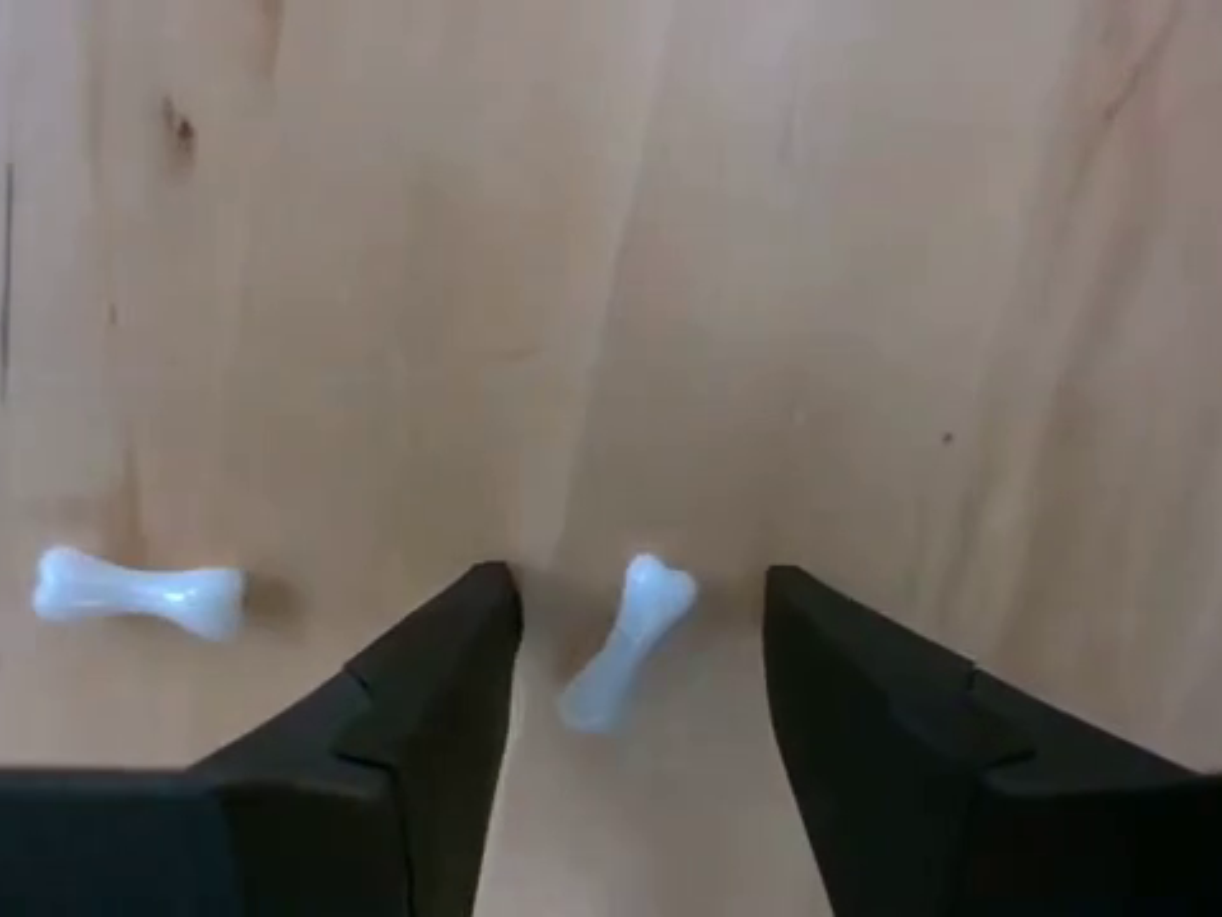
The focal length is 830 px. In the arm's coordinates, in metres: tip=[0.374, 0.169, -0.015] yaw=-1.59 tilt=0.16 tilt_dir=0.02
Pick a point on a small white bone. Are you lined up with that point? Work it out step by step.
Small white bone: pixel (625, 635)
Going straight down, the gripper lands at: (646, 608)
Error right in the picture ≈ -0.004 m
Error up in the picture ≈ 0.002 m
Picture right, in the arm's axes = (cos(yaw), sin(yaw)) = (cos(-1.59), sin(-1.59)) = (-0.019, -1.000)
Picture up, in the arm's axes = (-sin(yaw), cos(yaw)) = (1.000, -0.019)
Move = error right * picture right + error up * picture up = -0.004 * (-0.019, -1.000) + 0.002 * (1.000, -0.019) = (0.002, 0.004) m
Target = tip + move = (0.374, 0.169) + (0.002, 0.004) = (0.376, 0.173) m
Distance to move = sqrt(0.002^2 + 0.004^2) = 0.004 m
Lined up (within 0.02 m)? 0.004 < 0.02, so yes
